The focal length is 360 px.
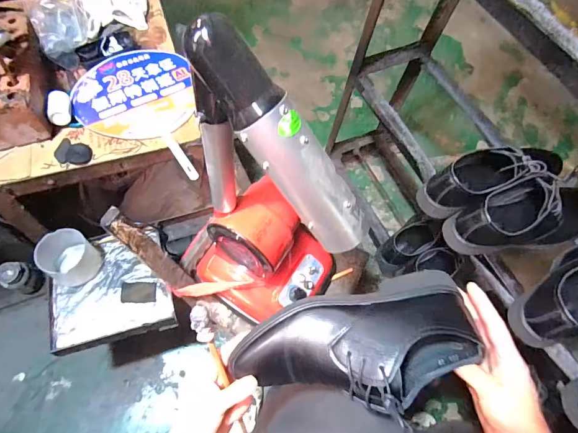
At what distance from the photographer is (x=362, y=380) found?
13.93 inches

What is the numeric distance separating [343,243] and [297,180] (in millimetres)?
86

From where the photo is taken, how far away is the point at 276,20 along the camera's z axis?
1.36m

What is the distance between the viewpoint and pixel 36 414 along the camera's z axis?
0.77 m

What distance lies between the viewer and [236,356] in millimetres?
421

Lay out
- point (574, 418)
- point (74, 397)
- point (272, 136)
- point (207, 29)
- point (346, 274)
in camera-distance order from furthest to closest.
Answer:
1. point (74, 397)
2. point (346, 274)
3. point (574, 418)
4. point (272, 136)
5. point (207, 29)

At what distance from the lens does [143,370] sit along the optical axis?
2.760 feet

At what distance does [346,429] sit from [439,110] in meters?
1.12

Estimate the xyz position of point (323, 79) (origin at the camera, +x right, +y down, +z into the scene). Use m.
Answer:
(0.127, -0.523, 1.372)

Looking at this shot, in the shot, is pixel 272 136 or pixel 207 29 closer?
pixel 207 29

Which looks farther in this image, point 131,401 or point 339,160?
point 339,160

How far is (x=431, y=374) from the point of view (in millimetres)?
393

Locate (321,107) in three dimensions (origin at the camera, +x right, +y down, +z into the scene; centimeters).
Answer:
(11.4, -38.6, 127.9)

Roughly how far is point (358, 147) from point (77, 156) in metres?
0.76

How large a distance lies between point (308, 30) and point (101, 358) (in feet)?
4.31

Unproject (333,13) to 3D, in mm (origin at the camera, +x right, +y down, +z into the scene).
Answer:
(175, -809, 1443)

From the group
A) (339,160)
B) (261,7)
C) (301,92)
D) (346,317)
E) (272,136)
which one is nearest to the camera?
(272,136)

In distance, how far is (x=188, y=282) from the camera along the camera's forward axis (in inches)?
24.58

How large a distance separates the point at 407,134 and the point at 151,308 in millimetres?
605

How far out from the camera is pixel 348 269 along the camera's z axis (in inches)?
28.11

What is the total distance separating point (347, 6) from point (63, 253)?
1.44 meters

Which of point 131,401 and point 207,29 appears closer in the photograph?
point 207,29

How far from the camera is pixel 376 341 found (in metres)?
0.36
